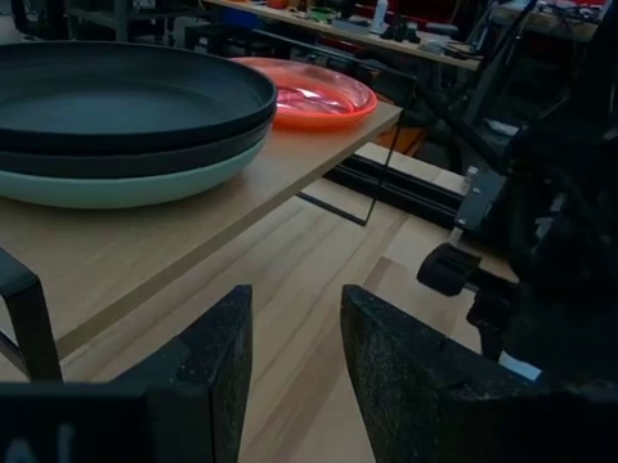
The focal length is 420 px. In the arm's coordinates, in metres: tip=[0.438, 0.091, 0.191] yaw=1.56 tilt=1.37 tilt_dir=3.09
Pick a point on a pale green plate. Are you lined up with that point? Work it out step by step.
Pale green plate: pixel (83, 185)
Going straight down, the gripper lands: below the image
Offset right in the image ≈ -0.084 m
Offset up in the image ≈ 0.073 m
Image right, in the arm's axes = (cos(yaw), sin(yaw)) = (cos(1.56), sin(1.56)) = (0.011, 1.000)
Image up, in the arm's axes = (-sin(yaw), cos(yaw)) = (-1.000, 0.011)
Move = offset right × image right + offset up × image up = -0.084 × (0.011, 1.000) + 0.073 × (-1.000, 0.011) = (-0.074, -0.083) m
Goal = tip + move = (0.438, 0.091) + (-0.074, -0.083) = (0.364, 0.008) m
Length of the move = √((-0.074)² + (-0.083)²) = 0.111 m
Lined up (within 0.02 m)? 0.111 ≥ 0.02, so no
